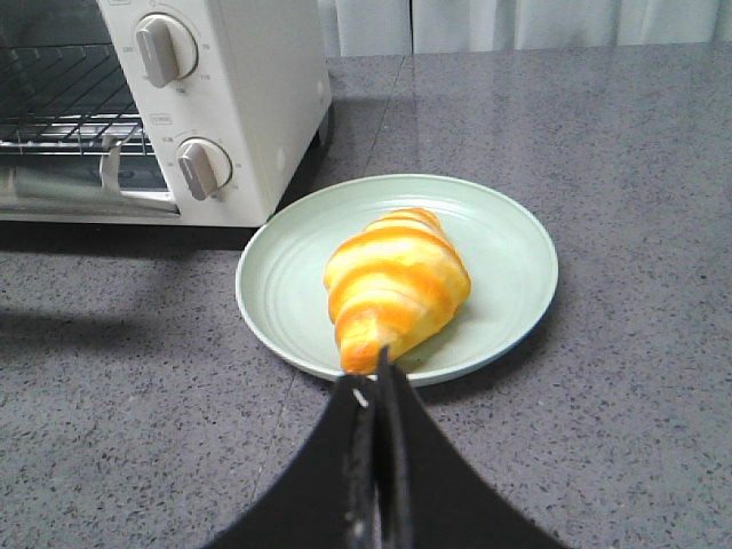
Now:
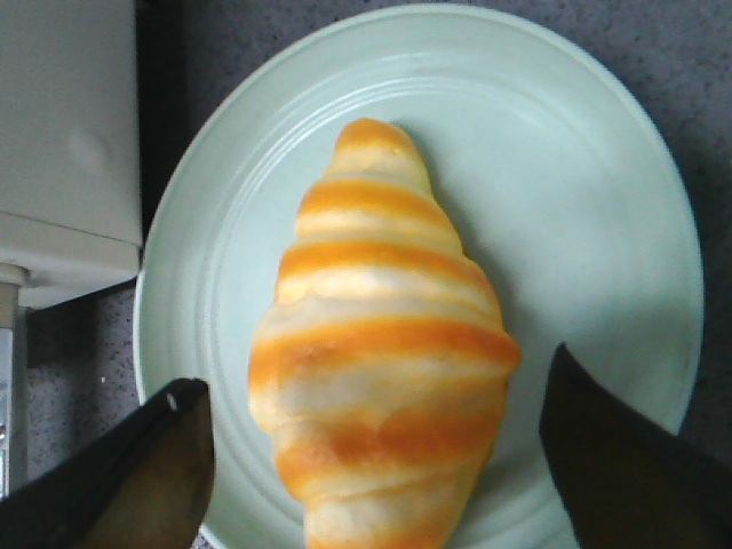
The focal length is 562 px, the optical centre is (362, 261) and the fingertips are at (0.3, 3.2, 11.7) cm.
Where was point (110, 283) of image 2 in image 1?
[251, 223]
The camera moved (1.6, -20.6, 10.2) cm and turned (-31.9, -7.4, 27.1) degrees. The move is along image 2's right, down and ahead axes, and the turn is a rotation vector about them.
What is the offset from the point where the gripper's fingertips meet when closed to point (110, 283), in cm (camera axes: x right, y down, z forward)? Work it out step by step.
Same point in image 1: (251, 223)
Lens distortion: small
With the camera's turn undone = (251, 223) rotated by (31.9, 7.4, -27.1) degrees = (222, -71)
Parallax in y = -71 - 283 = -354 px
Pixels from centre = -71 - 261 = -332 px
Depth = (focal length * move down - pixels from centre * move ahead) / parallax = (562 * (-20.6) - (-332) * 10.2) / (-354) = (-11577.2 - (-3386.4)) / (-354) = -8190.8 / (-354) = 23.1 cm
Right of the camera = (x - centre x) * depth / focal length = (110 - 362) * 23.1 / 562 = -10.4 cm
Down from the camera = (y - centre y) * depth / focal length = (283 - 261) * 23.1 / 562 = 0.9 cm
From the fingertips = (right, down, depth) - fingertips = (-10.4, 0.9, 23.1) - (0.3, 3.2, 11.7) = (-10.7, -2.3, 11.4) cm
Would closing now pinch that exact spot? no
